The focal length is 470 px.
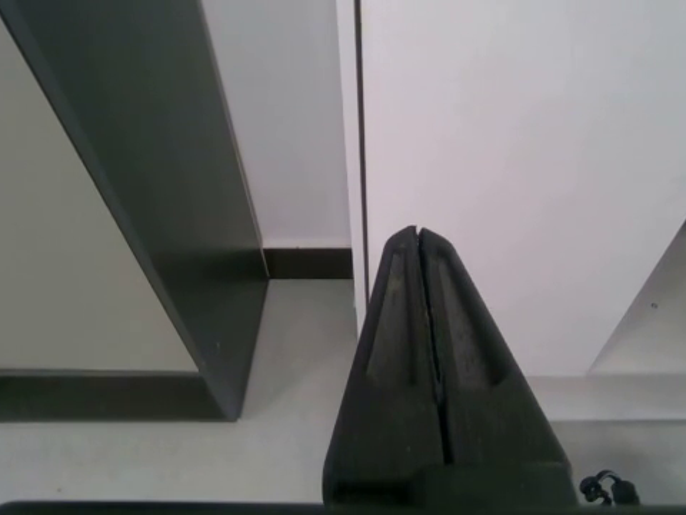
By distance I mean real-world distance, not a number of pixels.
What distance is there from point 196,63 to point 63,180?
0.221 m

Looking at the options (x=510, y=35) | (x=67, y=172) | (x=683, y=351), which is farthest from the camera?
(x=683, y=351)

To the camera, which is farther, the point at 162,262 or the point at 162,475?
the point at 162,475

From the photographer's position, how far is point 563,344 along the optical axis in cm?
45.7

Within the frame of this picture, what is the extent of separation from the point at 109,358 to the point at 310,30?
41.6cm

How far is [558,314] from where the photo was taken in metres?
0.420

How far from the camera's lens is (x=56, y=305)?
0.455 metres

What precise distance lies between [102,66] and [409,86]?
0.220 metres

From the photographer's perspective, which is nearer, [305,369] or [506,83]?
[506,83]

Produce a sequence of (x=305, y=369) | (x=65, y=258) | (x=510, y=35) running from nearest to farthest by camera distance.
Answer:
(x=510, y=35), (x=65, y=258), (x=305, y=369)

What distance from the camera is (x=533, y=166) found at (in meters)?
0.306

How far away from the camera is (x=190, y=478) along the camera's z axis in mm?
607

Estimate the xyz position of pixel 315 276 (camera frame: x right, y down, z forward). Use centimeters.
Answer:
(-4.7, 3.3, 80.7)

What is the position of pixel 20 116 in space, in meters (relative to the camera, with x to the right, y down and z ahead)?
(-0.198, -0.087, 0.305)

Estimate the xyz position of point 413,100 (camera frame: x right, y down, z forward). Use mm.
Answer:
(42, -93, 279)

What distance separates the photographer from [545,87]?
0.870 ft

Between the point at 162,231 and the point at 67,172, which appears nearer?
the point at 67,172

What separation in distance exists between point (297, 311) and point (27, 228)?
43.7 cm

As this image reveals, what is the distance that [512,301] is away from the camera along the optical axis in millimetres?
412

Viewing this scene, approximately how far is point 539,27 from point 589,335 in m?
0.311

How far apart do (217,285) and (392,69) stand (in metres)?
0.377

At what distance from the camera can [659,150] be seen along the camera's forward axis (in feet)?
0.946

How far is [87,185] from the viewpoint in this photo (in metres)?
0.343
